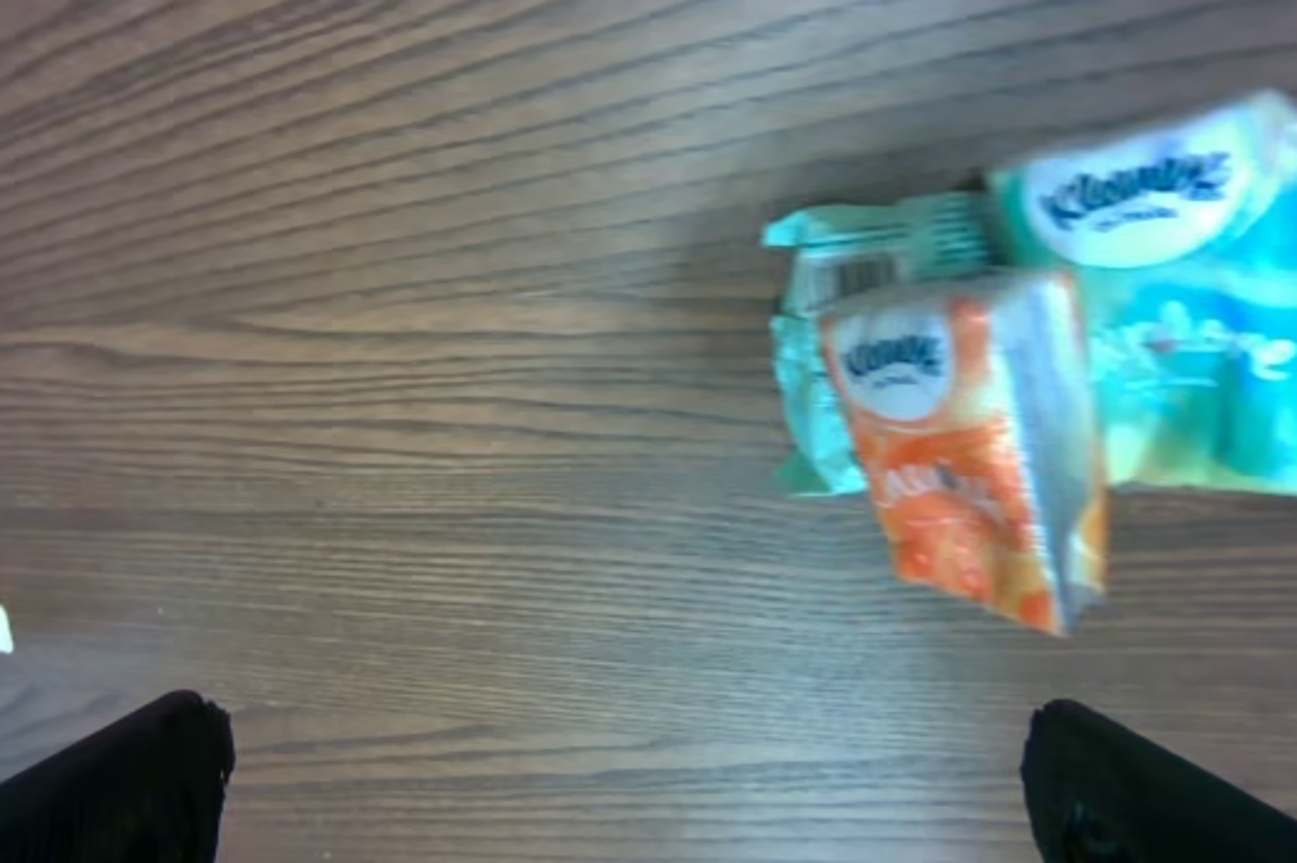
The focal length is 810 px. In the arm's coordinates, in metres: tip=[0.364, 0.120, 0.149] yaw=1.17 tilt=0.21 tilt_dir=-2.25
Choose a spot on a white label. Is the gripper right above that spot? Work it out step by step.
White label: at (1132, 199)
Where the gripper would land: (754, 375)
Offset right in the image ≈ 0.071 m
Offset up in the image ≈ 0.056 m
Image right, in the arm's axes = (cos(yaw), sin(yaw)) = (cos(1.17), sin(1.17)) = (0.390, 0.921)
Image up, in the arm's axes = (-sin(yaw), cos(yaw)) = (-0.921, 0.390)
Move = offset right × image right + offset up × image up = 0.071 × (0.390, 0.921) + 0.056 × (-0.921, 0.390) = (-0.024, 0.087) m
Goal = tip + move = (0.364, 0.120) + (-0.024, 0.087) = (0.340, 0.207) m
Length of the move = √((-0.024)² + 0.087²) = 0.090 m
Lined up (within 0.02 m)? 0.090 ≥ 0.02, so no
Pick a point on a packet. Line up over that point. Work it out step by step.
Packet: at (956, 355)
Where the gripper would land: (754, 375)
Offset right in the image ≈ 0.043 m
Offset up in the image ≈ 0.027 m
Image right, in the arm's axes = (cos(yaw), sin(yaw)) = (cos(1.17), sin(1.17)) = (0.390, 0.921)
Image up, in the arm's axes = (-sin(yaw), cos(yaw)) = (-0.921, 0.390)
Move = offset right × image right + offset up × image up = 0.043 × (0.390, 0.921) + 0.027 × (-0.921, 0.390) = (-0.008, 0.050) m
Goal = tip + move = (0.364, 0.120) + (-0.008, 0.050) = (0.356, 0.170) m
Length of the move = √((-0.008)² + 0.050²) = 0.051 m
Lined up to begin with (within 0.02 m)? 0.051 ≥ 0.02, so no
